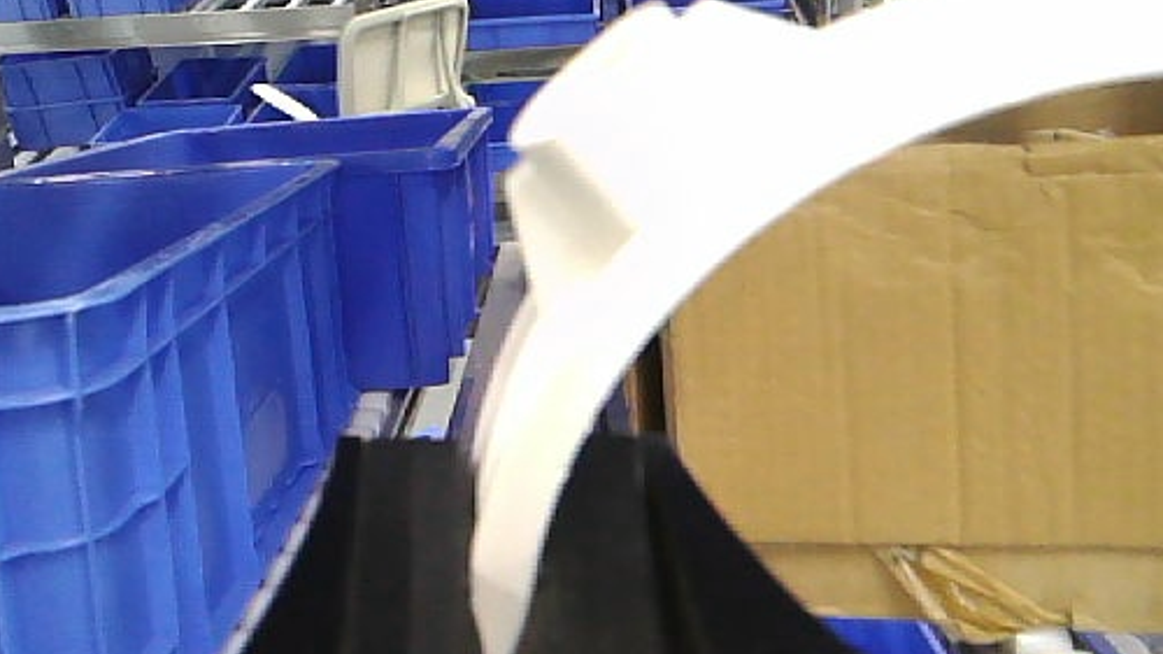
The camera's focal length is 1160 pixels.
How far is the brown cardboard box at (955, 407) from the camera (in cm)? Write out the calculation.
Physical size: about 19.0 cm
Edge pixels: (953, 145), (958, 627)
Apparent size = sqrt((958 - 953)^2 + (627 - 145)^2) = 482 px
Distance from the camera = focal length * physical size / apparent size = 1160 * 19.0 / 482 = 45.7 cm
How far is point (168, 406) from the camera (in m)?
0.429
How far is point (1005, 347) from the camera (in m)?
0.433
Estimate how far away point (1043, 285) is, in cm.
42.5
